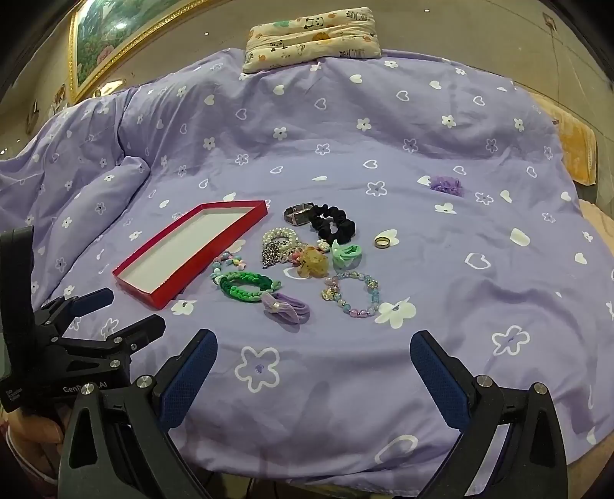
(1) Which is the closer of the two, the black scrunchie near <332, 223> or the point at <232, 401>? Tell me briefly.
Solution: The point at <232, 401> is nearer the lens.
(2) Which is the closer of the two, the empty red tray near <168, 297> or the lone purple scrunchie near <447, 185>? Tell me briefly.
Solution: The empty red tray is nearer the lens.
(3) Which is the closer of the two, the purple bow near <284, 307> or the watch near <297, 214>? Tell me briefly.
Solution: The purple bow is nearer the lens.
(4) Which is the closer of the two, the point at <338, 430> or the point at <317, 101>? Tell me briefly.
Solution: The point at <338, 430> is nearer the lens.
